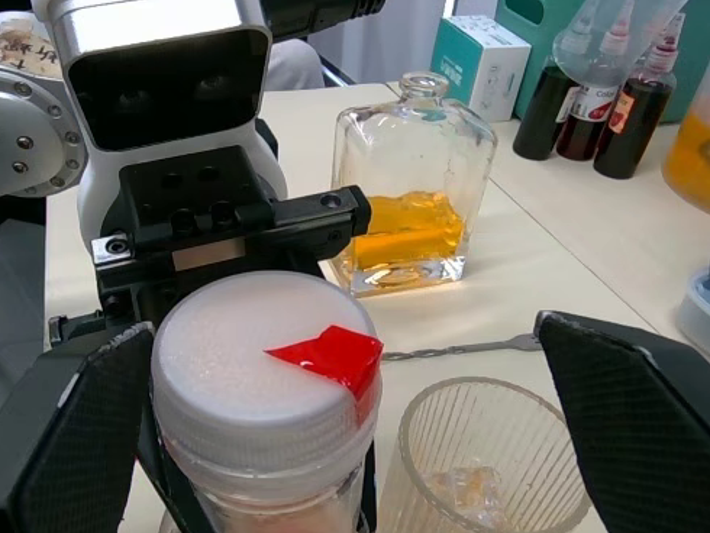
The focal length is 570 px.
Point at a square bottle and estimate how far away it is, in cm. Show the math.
Location: (412, 191)
Edge pixels: (414, 74), (414, 287)
Span in pixels = 287 − 74 = 213 px
True span ≈ 14.3 cm
Distance = focal length × true span ÷ span in pixels = 570 × 14.3 ÷ 213 = 38.3 cm
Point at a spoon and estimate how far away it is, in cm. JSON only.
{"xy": [467, 348], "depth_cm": 37.3}
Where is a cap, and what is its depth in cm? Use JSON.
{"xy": [264, 364], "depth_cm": 9.6}
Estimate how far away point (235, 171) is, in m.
0.146
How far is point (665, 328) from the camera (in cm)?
39.5
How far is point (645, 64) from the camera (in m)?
0.495
